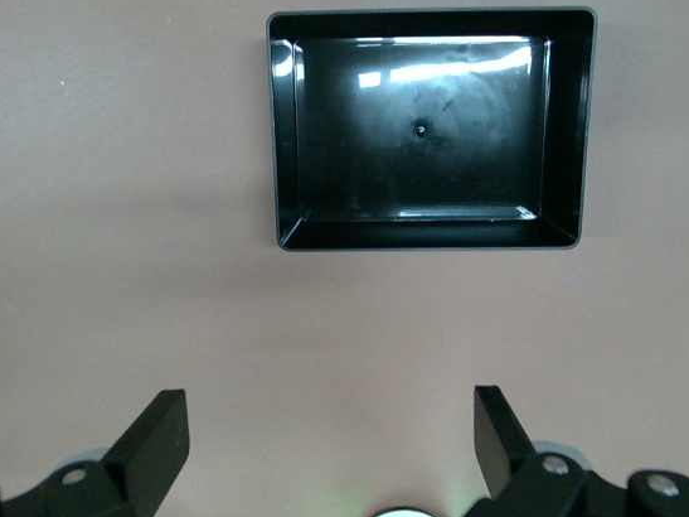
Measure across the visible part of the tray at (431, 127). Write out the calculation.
Actual span ≈ 33.5 cm
Opposite edges: (274, 129), (586, 127)
Span in pixels = √((586 − 274)² + (129 − 127)²) = 312 px
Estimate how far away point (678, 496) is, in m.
0.091
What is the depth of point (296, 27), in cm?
52.1
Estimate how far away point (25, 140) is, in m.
0.605
